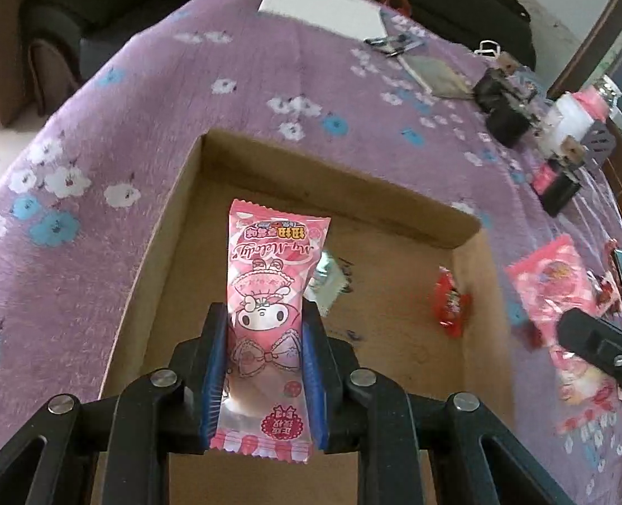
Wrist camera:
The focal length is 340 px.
Point to a small red snack, then give the depth in cm. (450, 309), 20.8 centimetres
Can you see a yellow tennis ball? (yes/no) no
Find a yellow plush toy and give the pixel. This photo doesn't show any yellow plush toy.
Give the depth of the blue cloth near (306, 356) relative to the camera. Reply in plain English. I can't tell, because I don't see any blue cloth.
Locate the open cardboard box and estimate the distance from the camera (cm). (173, 215), 15.6 centimetres
Do you have the pale wrapped snack in sight? (yes/no) yes
